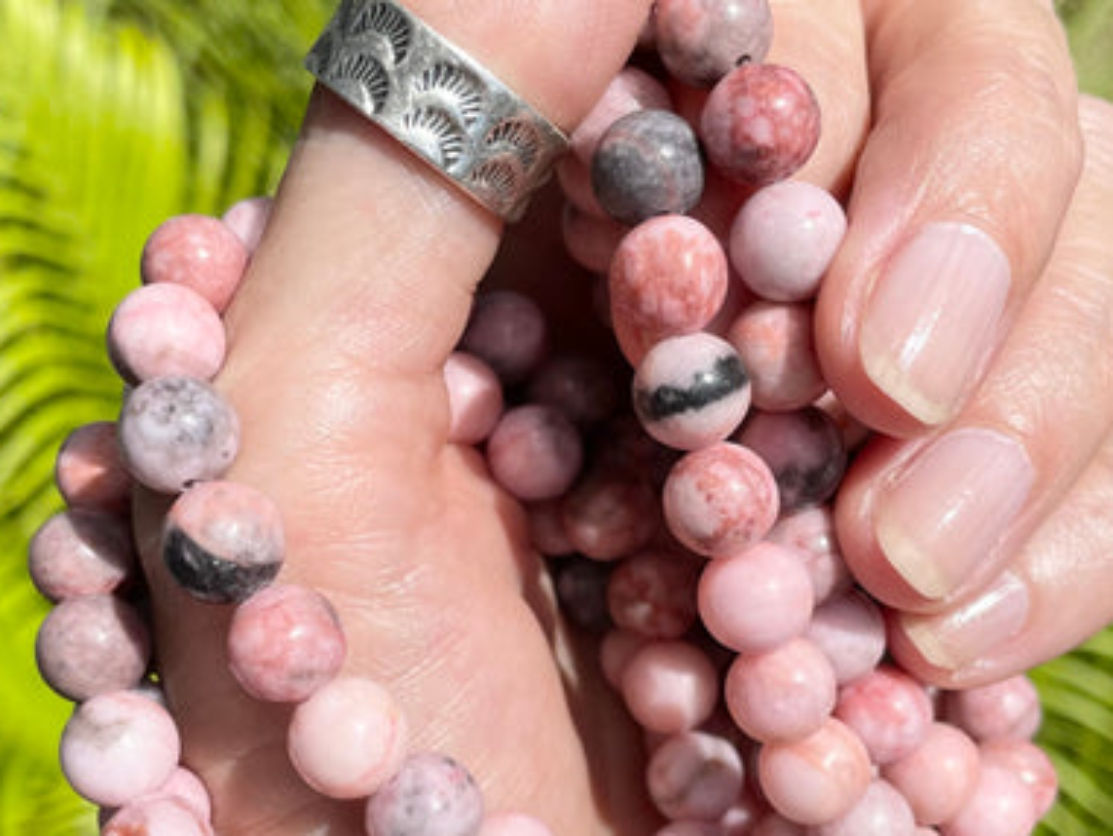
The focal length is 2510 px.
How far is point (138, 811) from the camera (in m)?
0.208
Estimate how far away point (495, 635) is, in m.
0.234
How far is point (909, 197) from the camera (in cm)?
21.3
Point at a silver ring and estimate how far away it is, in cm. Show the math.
Position in the image: (436, 100)
Endpoints: (334, 19), (538, 182)
Size in the image = sqrt((538 - 334)**2 + (182 - 19)**2) = 261 px
Physical size ~ 2.0 cm
Depth = focal length * physical size / size in the image = 2510 * 2.0 / 261 = 19.2 cm
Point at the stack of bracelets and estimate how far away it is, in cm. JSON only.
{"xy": [626, 571], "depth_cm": 22.5}
